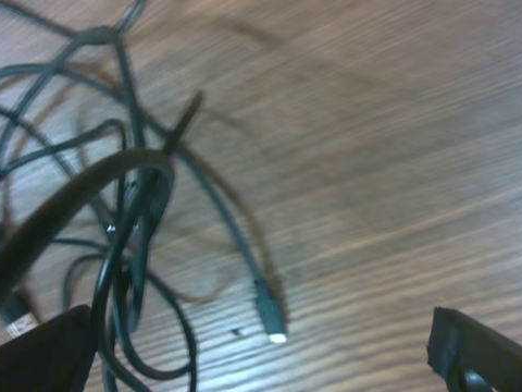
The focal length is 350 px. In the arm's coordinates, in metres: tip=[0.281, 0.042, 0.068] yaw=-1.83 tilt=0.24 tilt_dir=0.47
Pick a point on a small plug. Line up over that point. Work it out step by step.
Small plug: at (268, 304)
Spot straight below the gripper: (295, 227)
Error right in the image ~ -0.012 m
Error up in the image ~ -0.040 m
Image right, in the arm's axes = (cos(yaw), sin(yaw)) = (cos(-1.83), sin(-1.83)) = (-0.256, -0.967)
Image up, in the arm's axes = (-sin(yaw), cos(yaw)) = (0.967, -0.256)
Move = error right * image right + error up * image up = -0.012 * (-0.256, -0.967) + (-0.040) * (0.967, -0.256) = (-0.036, 0.022) m
Goal = tip + move = (0.281, 0.042) + (-0.036, 0.022) = (0.245, 0.064) m
Length of the move = sqrt((-0.036)**2 + 0.022**2) = 0.042 m
Already lined up (within 0.02 m)? 0.042 >= 0.02, so no
